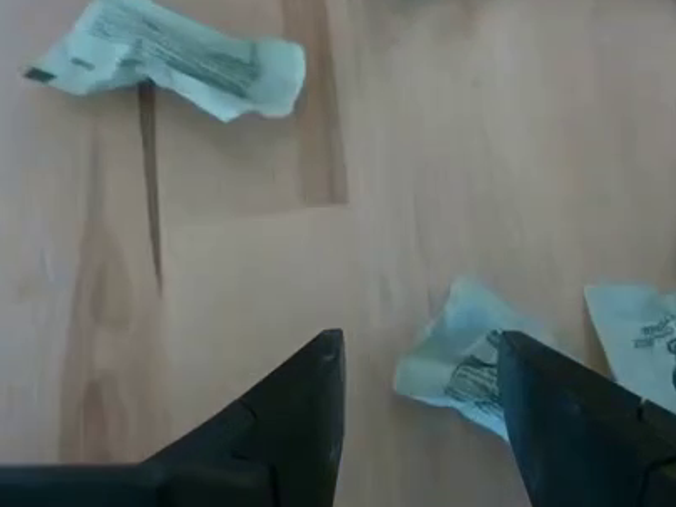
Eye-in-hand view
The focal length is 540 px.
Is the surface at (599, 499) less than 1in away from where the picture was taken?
no

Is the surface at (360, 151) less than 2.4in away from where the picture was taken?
no

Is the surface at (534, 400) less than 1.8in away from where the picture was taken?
no

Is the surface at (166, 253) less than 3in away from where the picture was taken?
no

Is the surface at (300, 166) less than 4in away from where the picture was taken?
no

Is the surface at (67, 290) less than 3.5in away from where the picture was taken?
no

